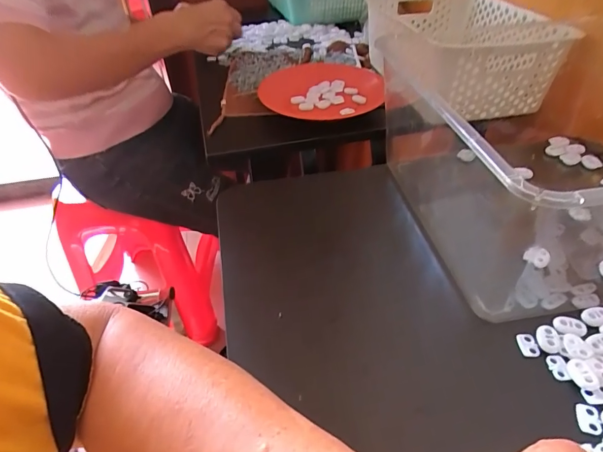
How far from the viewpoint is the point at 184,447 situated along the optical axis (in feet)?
0.669

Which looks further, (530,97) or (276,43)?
(276,43)

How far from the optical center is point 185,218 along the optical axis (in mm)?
864

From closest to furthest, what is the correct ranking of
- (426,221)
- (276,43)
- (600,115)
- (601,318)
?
(601,318), (426,221), (600,115), (276,43)

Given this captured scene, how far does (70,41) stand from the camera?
0.591 metres

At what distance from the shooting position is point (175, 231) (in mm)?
1017

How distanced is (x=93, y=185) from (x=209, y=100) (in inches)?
14.90

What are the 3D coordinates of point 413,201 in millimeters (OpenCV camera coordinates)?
(118, -26, 418)

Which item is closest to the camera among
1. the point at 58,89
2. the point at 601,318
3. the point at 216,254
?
the point at 601,318

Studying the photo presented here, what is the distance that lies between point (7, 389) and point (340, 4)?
1081mm

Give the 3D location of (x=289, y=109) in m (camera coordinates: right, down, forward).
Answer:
(-0.019, -0.184, 0.621)

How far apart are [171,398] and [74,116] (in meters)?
0.697

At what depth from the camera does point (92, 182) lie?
833mm

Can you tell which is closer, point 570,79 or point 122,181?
point 570,79

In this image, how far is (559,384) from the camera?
0.279 metres

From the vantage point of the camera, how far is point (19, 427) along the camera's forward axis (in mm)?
207

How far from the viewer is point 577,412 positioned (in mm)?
264

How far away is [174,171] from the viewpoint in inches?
31.73

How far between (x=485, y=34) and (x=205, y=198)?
1.886 feet

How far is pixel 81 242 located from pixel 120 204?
209 mm

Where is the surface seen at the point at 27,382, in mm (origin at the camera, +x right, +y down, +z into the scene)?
(-146, 84, 212)

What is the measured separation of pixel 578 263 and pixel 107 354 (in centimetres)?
39.9

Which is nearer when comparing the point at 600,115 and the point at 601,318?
the point at 601,318
